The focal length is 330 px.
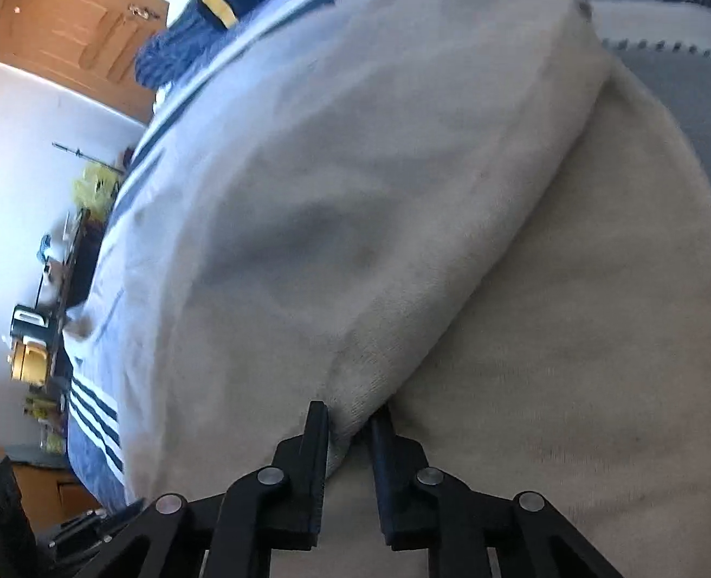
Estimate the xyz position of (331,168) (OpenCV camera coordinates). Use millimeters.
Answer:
(-15, -75, 198)

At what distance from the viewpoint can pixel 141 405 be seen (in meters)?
0.269

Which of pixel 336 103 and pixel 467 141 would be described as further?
pixel 336 103

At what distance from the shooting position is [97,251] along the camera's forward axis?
1.306 m

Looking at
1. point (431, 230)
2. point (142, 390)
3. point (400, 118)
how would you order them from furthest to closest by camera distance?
point (142, 390) > point (400, 118) > point (431, 230)

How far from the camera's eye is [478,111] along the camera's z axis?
0.500 ft

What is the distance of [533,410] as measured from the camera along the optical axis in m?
0.100

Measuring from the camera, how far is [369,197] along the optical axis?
174mm

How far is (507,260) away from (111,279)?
0.560 metres

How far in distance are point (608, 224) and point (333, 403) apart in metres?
0.144

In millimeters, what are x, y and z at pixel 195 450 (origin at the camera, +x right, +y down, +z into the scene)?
(-119, 117, 204)

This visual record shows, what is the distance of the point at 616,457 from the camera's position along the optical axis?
0.251 ft

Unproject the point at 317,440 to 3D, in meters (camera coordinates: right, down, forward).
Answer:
(-0.013, 0.051, 0.104)

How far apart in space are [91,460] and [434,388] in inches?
21.35

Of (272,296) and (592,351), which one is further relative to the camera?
(272,296)

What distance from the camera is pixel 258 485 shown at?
0.074 meters

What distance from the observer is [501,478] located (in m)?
0.096

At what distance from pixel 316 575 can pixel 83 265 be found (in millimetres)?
1715

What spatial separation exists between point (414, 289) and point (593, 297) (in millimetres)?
75

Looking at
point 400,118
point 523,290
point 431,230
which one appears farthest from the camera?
point 400,118

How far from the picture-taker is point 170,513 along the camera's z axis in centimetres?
5.8

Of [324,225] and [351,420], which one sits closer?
[351,420]

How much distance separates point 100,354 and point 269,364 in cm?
39.5
